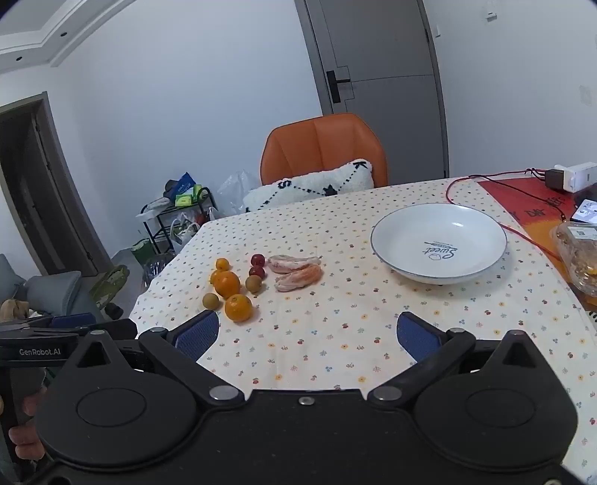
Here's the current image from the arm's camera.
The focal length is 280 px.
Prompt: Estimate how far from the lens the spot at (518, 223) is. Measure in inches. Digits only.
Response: 15.7

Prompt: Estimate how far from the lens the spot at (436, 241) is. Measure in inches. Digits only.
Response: 16.2

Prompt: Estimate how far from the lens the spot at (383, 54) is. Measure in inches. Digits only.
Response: 59.8

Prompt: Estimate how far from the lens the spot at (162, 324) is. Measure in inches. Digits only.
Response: 15.3

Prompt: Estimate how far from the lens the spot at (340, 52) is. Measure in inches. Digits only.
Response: 60.7

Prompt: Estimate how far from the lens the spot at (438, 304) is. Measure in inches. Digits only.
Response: 12.2

